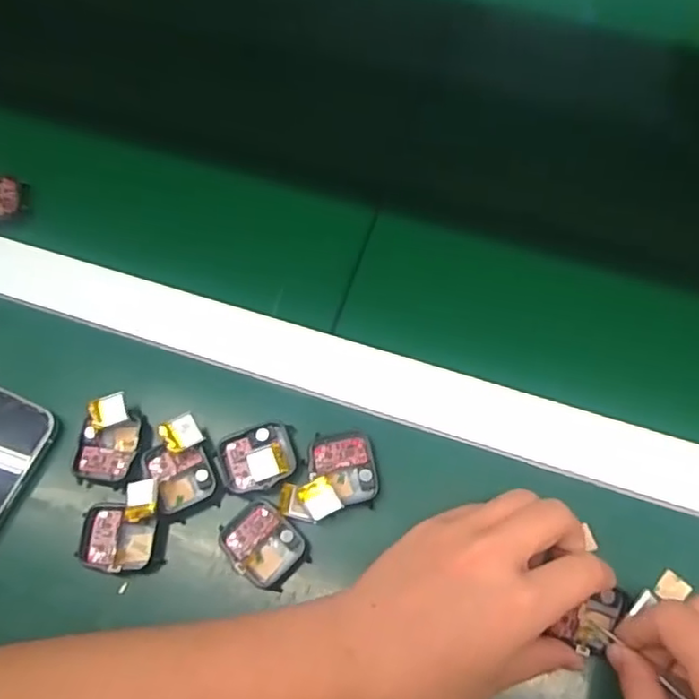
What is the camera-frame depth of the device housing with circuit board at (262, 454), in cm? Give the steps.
Opposite edges: (219, 469), (295, 449)
True span across the view ~ 4.6 cm
Apparent span = sqrt((295 - 219)**2 + (469 - 449)**2) = 79 px
Focal length ~ 640 px
Distance = focal length * true span / apparent span = 640 * 4.6 / 79 = 37.3 cm
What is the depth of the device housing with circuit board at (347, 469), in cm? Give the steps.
Opposite edges: (345, 433), (345, 507)
True span across the view ~ 4.3 cm
Apparent span = 507 - 433 = 74 px
Distance = focal length * true span / apparent span = 640 * 4.3 / 74 = 37.2 cm
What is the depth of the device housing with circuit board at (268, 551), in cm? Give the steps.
Opposite edges: (233, 518), (290, 574)
True span across the view ~ 4.6 cm
Apparent span = sqrt((290 - 233)**2 + (574 - 518)**2) = 80 px
Distance = focal length * true span / apparent span = 640 * 4.6 / 80 = 36.8 cm
